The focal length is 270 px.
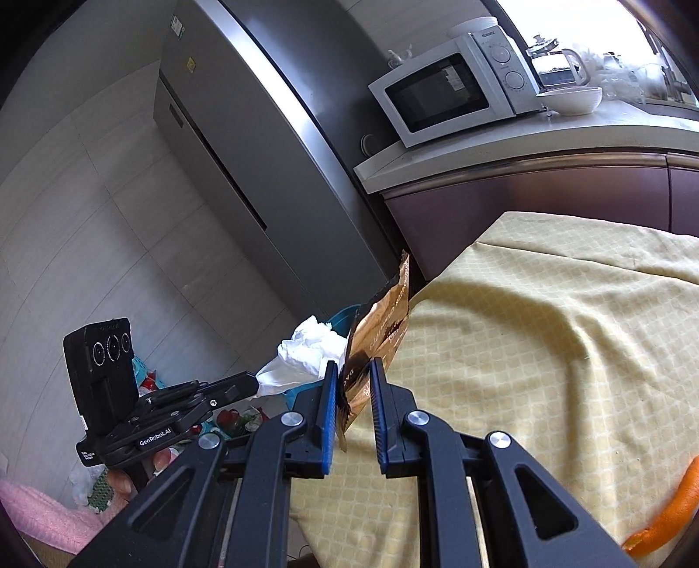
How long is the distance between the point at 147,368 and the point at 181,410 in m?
1.377

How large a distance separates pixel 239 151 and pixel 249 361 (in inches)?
45.74

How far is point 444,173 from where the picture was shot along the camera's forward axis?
1.725 feet

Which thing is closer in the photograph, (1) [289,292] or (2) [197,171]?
(2) [197,171]

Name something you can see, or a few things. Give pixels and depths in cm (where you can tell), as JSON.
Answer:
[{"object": "fridge", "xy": [245, 144], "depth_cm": 70.4}, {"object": "tissue", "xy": [302, 354], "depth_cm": 19.8}, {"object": "copper foil snack wrapper", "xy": [385, 328], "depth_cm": 12.8}, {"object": "peel", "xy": [669, 511]}]

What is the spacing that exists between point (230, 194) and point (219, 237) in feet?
1.305

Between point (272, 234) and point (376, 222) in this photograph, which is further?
point (272, 234)

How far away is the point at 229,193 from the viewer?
1007mm

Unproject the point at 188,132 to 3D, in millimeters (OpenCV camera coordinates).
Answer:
(-709, -740, 826)

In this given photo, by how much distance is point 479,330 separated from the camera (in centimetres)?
22.7

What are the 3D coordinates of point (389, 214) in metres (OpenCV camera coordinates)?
(0.112, -0.265, 0.772)

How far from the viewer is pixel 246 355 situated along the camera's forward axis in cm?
148.6

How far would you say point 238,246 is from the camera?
1.403 metres

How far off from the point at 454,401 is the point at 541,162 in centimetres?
46.7

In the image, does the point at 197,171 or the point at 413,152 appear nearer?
the point at 413,152

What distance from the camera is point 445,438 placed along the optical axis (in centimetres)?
6.4

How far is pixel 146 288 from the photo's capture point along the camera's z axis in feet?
3.582

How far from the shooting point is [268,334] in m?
1.564
